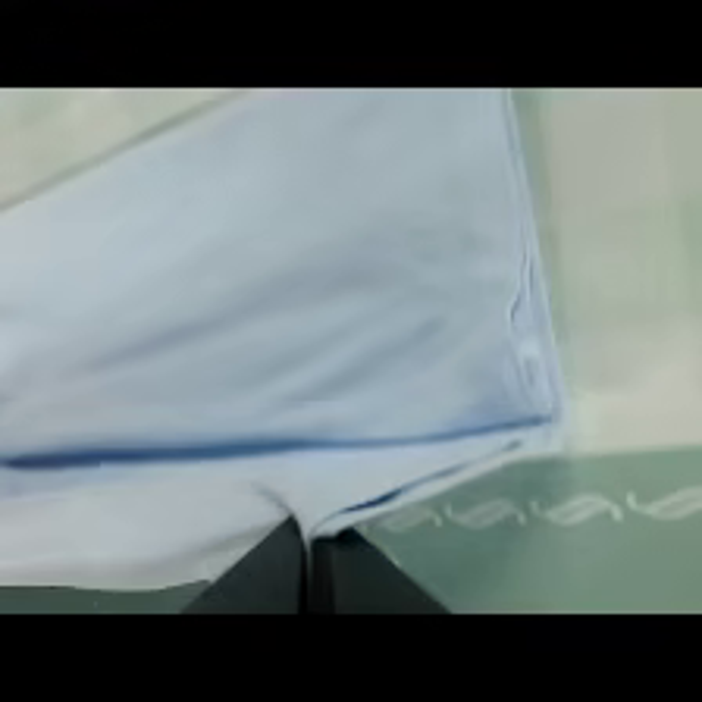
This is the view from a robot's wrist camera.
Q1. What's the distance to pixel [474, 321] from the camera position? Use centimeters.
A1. About 28.8 centimeters.

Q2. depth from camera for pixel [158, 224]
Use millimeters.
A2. About 362 millimeters.

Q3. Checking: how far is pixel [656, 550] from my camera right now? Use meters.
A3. About 0.262 meters.

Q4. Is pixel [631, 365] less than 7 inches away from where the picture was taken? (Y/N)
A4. N.

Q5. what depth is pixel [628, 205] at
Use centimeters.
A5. About 25.1 centimeters.

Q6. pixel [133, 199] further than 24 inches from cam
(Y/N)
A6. N.

